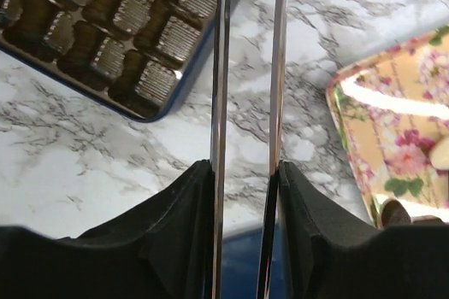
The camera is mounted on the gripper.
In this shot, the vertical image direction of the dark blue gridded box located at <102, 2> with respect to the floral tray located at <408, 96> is up.
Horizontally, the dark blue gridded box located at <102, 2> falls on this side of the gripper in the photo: left
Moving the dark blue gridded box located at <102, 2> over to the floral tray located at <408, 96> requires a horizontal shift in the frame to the right.
